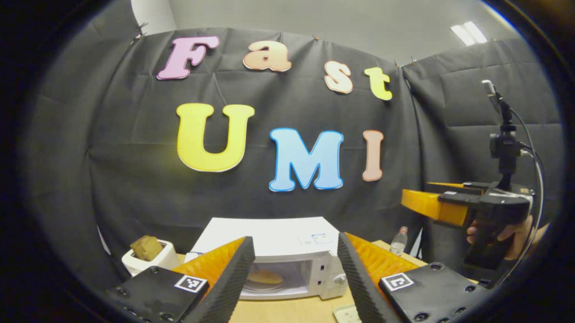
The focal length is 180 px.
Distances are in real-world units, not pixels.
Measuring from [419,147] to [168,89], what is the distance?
159.8cm

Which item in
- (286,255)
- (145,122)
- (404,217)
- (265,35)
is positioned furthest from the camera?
(404,217)

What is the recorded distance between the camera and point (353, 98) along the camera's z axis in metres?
0.93

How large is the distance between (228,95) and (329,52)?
2.188 ft

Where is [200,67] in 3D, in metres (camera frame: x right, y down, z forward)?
(-0.459, -0.542, 0.732)

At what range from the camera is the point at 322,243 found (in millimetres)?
452

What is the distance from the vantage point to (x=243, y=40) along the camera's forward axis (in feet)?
2.58

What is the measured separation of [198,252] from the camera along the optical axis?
358 millimetres

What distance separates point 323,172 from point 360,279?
2.676 feet

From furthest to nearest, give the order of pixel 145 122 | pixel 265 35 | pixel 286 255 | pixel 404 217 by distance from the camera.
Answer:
pixel 404 217 > pixel 265 35 > pixel 145 122 > pixel 286 255

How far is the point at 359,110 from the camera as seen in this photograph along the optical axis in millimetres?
939

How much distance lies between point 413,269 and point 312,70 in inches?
40.43

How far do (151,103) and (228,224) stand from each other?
2.359 feet

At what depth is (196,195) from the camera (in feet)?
2.28

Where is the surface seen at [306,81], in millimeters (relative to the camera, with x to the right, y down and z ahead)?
(98, -484, 869)

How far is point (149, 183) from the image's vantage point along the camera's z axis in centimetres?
61.5

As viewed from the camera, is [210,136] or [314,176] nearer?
[210,136]

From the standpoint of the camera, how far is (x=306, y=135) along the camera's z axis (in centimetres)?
87.4

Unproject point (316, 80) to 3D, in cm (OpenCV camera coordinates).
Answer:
(15.2, -49.9, 87.6)

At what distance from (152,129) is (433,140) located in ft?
5.28

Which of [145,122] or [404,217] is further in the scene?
[404,217]

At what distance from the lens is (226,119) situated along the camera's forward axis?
767 mm

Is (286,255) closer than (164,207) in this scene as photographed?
Yes
